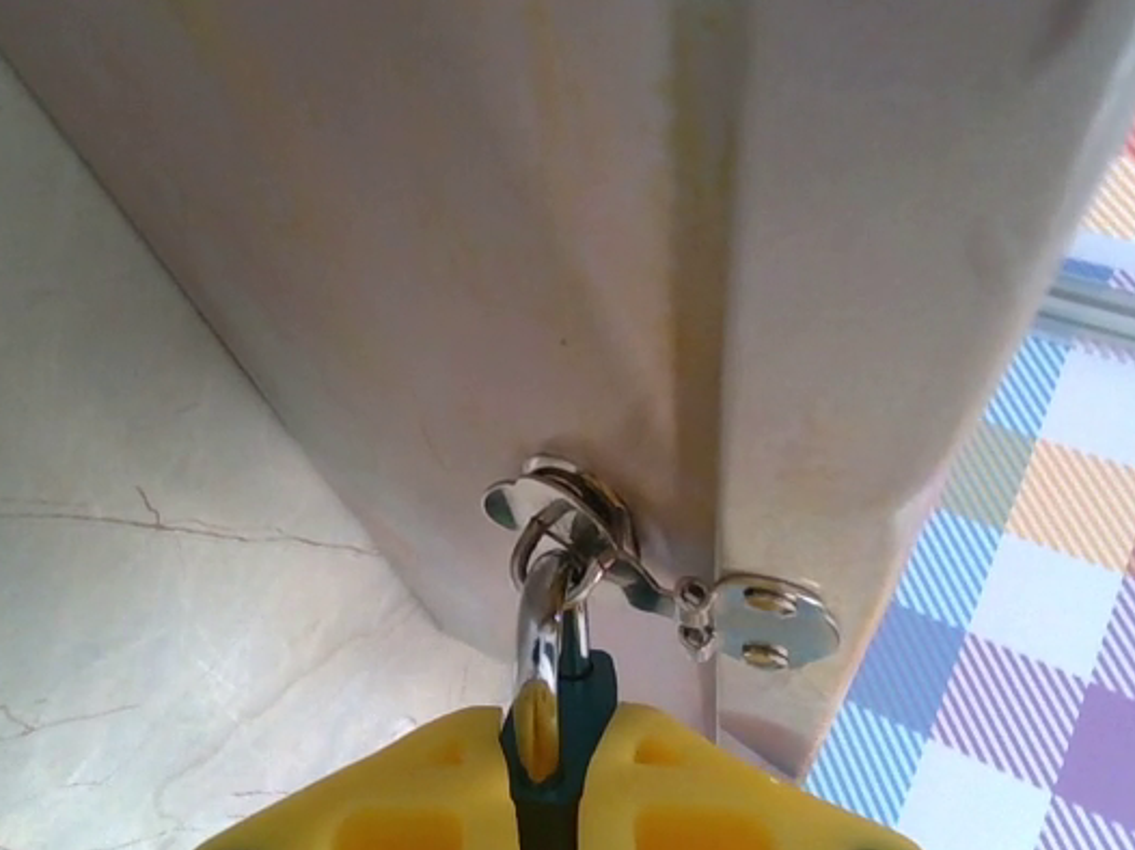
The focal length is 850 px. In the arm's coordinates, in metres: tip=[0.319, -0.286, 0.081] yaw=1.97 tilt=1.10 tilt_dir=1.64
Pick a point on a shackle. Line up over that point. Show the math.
Shackle: pixel (540, 628)
Going straight down, the gripper lands at: (151, 560)
Offset right in the image: about 0.007 m
Offset up in the image: about 0.013 m (as if seen from straight overhead; perspective puts the point's pixel below the landing spot)
Image right, in the arm's axes = (cos(yaw), sin(yaw)) = (cos(1.97), sin(1.97)) = (-0.389, 0.921)
Image up, in the arm's axes = (-sin(yaw), cos(yaw)) = (-0.921, -0.389)
Move = offset right * image right + offset up * image up = 0.007 * (-0.389, 0.921) + 0.013 * (-0.921, -0.389) = (-0.015, 0.001) m
New position = tip + move = (0.319, -0.286) + (-0.015, 0.001) = (0.304, -0.285) m
Distance to move = sqrt((-0.015)^2 + 0.001^2) = 0.015 m
Lined up to begin with (within 0.02 m)? 0.015 < 0.02, so yes
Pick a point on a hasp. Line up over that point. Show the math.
Hasp: pixel (566, 508)
Going straight down, the gripper lands at: (151, 560)
Offset right in the image: about 0.018 m
Offset up in the image: about 0.020 m
Image right, in the arm's axes = (cos(yaw), sin(yaw)) = (cos(1.97), sin(1.97)) = (-0.389, 0.921)
Image up, in the arm's axes = (-sin(yaw), cos(yaw)) = (-0.921, -0.389)
Move = offset right * image right + offset up * image up = 0.018 * (-0.389, 0.921) + 0.020 * (-0.921, -0.389) = (-0.025, 0.009) m
New position = tip + move = (0.319, -0.286) + (-0.025, 0.009) = (0.294, -0.277) m
Distance to move = sqrt((-0.025)^2 + 0.009^2) = 0.027 m
Lined up to begin with (within 0.02 m)? 0.027 >= 0.02, so no
